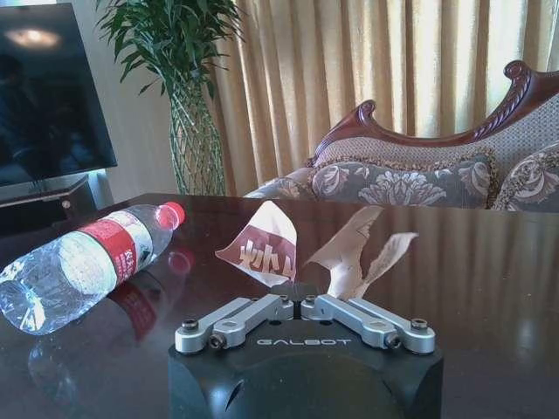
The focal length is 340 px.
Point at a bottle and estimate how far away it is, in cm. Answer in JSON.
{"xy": [55, 283], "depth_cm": 25.8}
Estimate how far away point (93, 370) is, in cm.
22.5
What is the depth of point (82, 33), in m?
2.192
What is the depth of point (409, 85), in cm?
192.6
